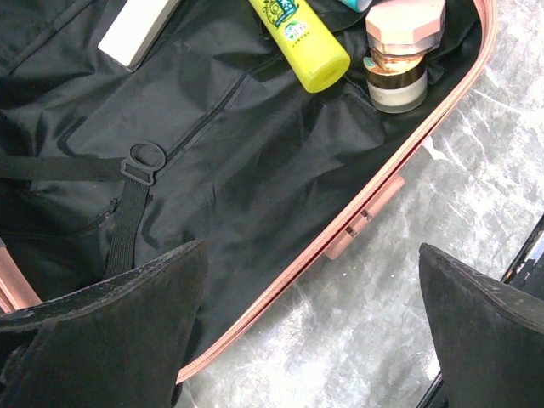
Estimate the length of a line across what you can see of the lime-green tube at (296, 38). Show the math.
Actual size ~ 4.4 cm
Opposite edges: (280, 49), (322, 22)
Size in pixels = sqrt((322 - 280)**2 + (49 - 22)**2) = 50 px
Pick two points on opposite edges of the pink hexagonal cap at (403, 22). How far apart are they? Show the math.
Actual size ~ 6.3 cm
Opposite edges: (366, 22), (442, 22)
Size in pixels = 442 - 366 = 76 px
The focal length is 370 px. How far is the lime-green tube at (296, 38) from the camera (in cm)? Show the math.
Depth = focal length * actual size / size in pixels = 370 * 4.4 / 50 = 32.6 cm
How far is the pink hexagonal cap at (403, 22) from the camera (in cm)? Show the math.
Depth = focal length * actual size / size in pixels = 370 * 6.3 / 76 = 30.7 cm
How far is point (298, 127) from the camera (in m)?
0.363
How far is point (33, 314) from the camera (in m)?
0.075
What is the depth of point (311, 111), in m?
0.365
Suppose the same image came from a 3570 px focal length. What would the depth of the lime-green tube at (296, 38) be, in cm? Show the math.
Depth = focal length * actual size / size in pixels = 3570 * 4.4 / 50 = 314.2 cm
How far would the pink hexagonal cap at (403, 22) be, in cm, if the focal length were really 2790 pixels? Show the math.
Depth = focal length * actual size / size in pixels = 2790 * 6.3 / 76 = 231.3 cm
